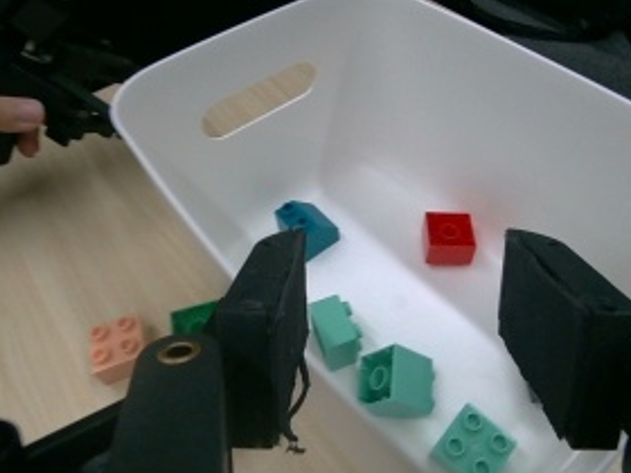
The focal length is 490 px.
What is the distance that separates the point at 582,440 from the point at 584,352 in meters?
0.015

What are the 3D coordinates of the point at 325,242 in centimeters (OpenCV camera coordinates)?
(0.8, 0.4, 34.7)

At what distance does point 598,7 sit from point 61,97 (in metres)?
1.709

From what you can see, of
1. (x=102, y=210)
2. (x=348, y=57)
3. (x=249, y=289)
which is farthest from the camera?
(x=102, y=210)

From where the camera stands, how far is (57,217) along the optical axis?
0.407m

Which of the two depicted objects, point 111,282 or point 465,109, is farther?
point 111,282

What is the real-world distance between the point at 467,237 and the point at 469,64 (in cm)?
11.1

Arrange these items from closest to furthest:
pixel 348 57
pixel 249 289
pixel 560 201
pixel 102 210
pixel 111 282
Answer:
1. pixel 249 289
2. pixel 560 201
3. pixel 348 57
4. pixel 111 282
5. pixel 102 210

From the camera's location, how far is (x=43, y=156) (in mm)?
456

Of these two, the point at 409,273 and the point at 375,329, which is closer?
the point at 375,329

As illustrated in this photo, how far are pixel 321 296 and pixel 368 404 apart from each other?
88 millimetres

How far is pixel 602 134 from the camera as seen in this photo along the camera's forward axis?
223mm

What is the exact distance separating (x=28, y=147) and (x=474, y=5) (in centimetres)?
159.7

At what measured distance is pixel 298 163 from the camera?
36.4 cm

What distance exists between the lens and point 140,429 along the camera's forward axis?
0.184ft

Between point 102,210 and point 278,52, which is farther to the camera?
point 102,210

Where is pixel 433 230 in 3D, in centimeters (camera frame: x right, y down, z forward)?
(8.1, -0.4, 32.8)

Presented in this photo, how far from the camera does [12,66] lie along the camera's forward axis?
32.1cm

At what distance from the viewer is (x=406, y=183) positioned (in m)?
0.374

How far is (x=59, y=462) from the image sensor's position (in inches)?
2.56

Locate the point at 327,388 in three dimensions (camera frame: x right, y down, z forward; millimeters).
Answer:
(4, 45, 147)

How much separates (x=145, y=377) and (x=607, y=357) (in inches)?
2.53

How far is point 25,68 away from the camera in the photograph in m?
0.326
